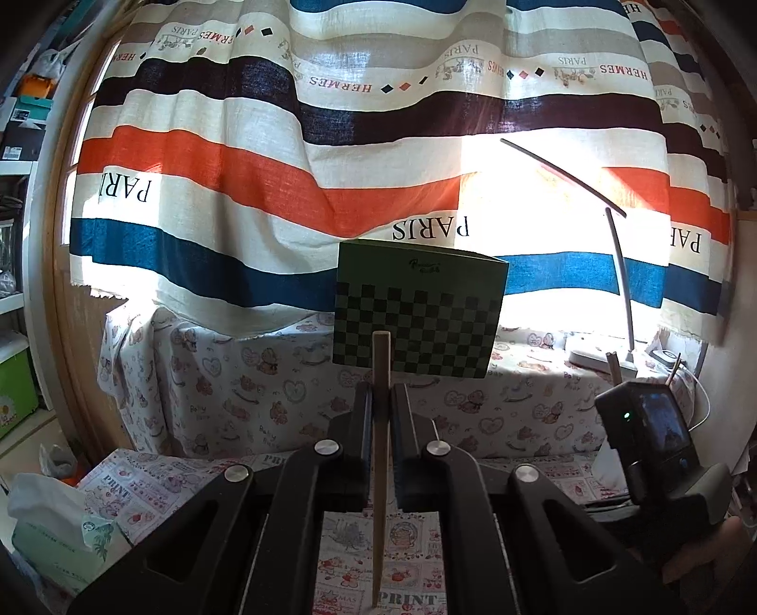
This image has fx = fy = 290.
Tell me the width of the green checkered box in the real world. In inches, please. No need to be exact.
7
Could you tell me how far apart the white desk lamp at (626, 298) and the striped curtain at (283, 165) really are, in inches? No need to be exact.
20
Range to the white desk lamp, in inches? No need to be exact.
12
